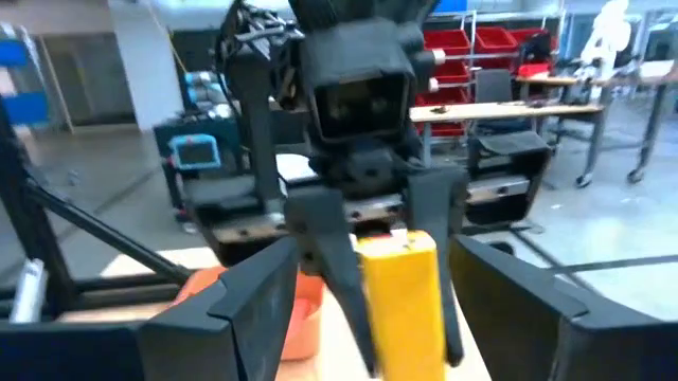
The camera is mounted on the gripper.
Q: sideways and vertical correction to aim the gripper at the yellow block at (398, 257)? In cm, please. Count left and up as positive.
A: (-0.8, -0.3)
